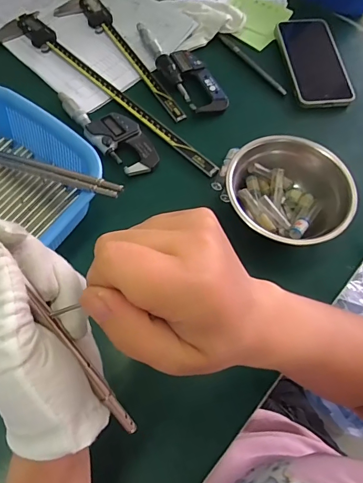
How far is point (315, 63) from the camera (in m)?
0.52
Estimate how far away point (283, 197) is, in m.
0.39
